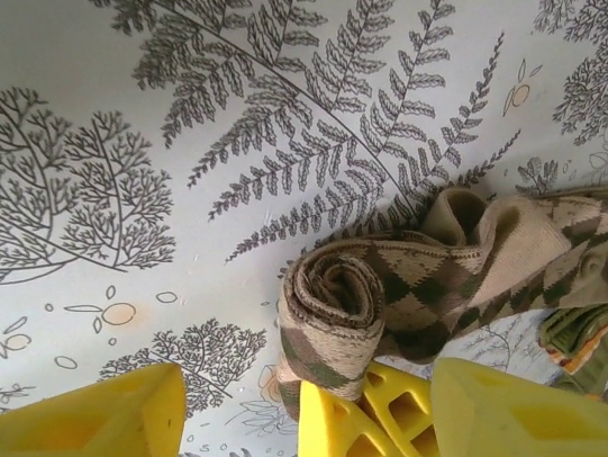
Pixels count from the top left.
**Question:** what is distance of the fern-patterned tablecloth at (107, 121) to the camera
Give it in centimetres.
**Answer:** around 9.1cm

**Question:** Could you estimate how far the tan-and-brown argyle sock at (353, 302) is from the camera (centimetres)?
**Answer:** around 13.1cm

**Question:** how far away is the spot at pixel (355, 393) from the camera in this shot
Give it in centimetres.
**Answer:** around 14.2cm

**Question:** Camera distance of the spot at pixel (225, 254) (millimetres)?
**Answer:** around 130mm

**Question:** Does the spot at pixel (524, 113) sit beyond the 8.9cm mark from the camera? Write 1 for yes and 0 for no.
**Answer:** 1

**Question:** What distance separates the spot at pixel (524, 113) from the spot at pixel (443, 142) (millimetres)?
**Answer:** around 35mm

